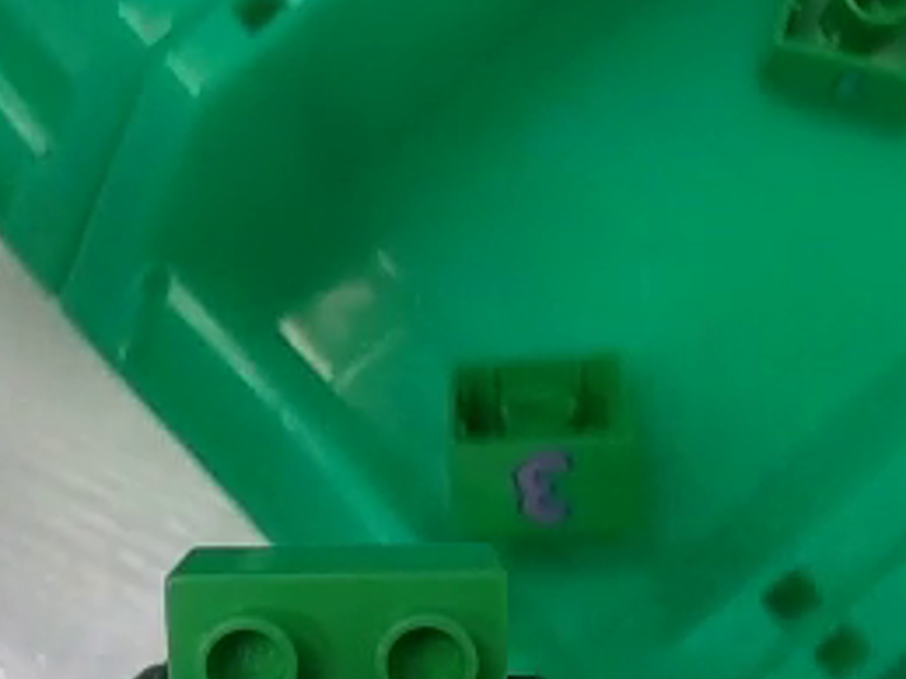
The green lego at 341,673: which way does the green brick at 550,470 have to move to get there, right or left? Left
In this photo, which way must the green lego at 341,673 travel vertically to reach the green brick at 550,470: up or down? Up
Is the green brick at 550,470 too broad to fit between fingers with a 7 cm opening? No
relative to the camera, is the green brick at 550,470 farther or closer than the green lego at 341,673? Farther
